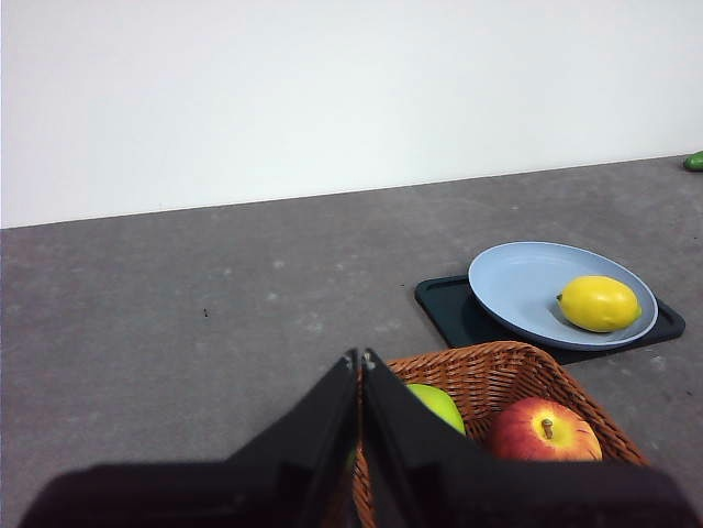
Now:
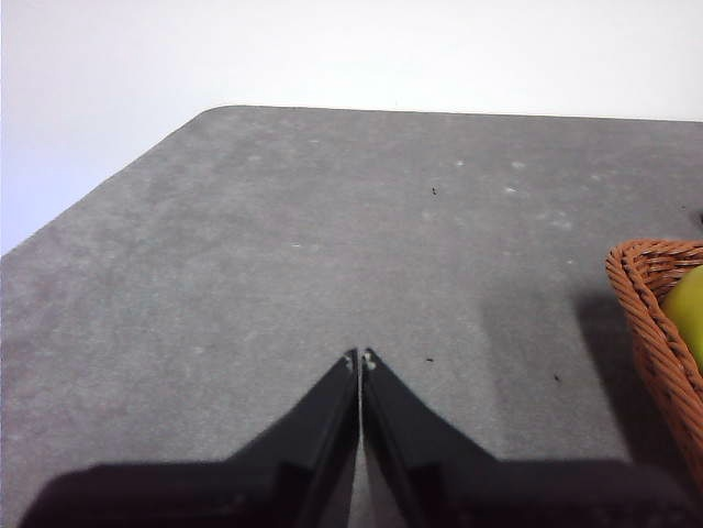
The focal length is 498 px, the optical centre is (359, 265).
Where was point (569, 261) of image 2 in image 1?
[320, 367]
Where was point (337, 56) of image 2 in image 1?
[87, 171]
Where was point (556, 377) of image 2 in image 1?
hidden
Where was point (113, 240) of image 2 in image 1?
out of view
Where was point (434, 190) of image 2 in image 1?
[205, 312]
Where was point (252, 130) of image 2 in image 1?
[4, 266]
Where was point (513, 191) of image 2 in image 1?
[275, 298]
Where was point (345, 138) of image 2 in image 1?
[111, 258]
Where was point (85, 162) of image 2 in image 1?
out of view
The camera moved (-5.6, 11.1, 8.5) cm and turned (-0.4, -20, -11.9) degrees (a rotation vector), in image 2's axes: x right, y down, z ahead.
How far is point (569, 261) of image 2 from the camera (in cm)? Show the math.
Same point in image 1: (320, 367)
Lens distortion: small
Corrected for the turn = (320, 367) rotated by (0.4, 20, 11.9) degrees = (475, 374)
Parallax in y = 374 - 261 = 113 px
Pixels from centre = 374 - 265 = 109 px
Depth = (focal length * move down - pixels from centre * move ahead) / parallax = (498 * 11.1 - 109 * 8.5) / 113 = (5527.8 - 926.5) / 113 = 4601.3 / 113 = 40.7 cm
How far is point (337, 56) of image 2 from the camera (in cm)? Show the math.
Same point in image 1: (87, 171)
Lens distortion: small
Corrected for the turn = (87, 171) rotated by (0.4, 20, 11.9) degrees = (304, 146)
Parallax in y = 146 - 56 = 90 px
Pixels from centre = 146 - 265 = -119 px
Depth = (focal length * move down - pixels from centre * move ahead) / parallax = (498 * 11.1 - (-119) * 8.5) / 90 = (5527.8 - (-1011.5)) / 90 = 6539.3 / 90 = 72.7 cm
